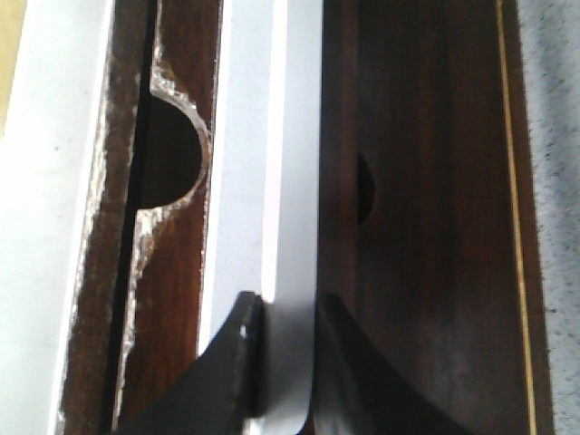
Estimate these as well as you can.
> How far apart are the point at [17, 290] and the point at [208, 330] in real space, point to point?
approximately 0.065 m
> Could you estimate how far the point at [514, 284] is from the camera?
approximately 0.214 m
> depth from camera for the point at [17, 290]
approximately 0.145 m
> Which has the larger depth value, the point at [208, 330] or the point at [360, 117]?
the point at [360, 117]
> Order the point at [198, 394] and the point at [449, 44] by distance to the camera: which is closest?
the point at [198, 394]
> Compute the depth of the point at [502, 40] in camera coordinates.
approximately 0.244 m
